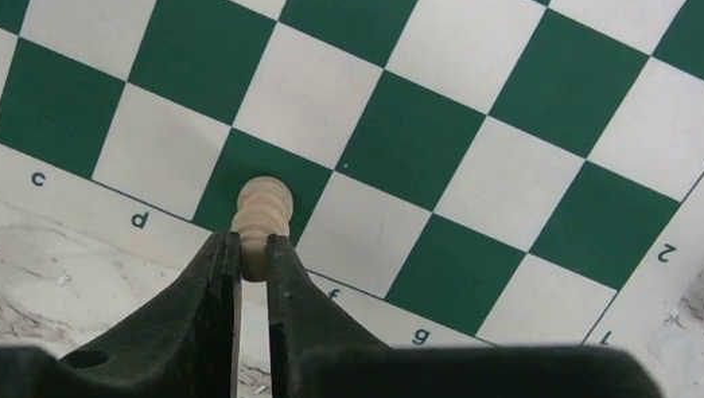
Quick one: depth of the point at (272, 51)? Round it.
0.18m.
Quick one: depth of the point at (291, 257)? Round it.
0.12m.
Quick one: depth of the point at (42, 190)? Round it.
0.19m.
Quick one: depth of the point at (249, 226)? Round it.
0.16m.
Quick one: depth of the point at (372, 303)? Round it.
0.22m.
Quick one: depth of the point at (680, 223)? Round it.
0.21m.
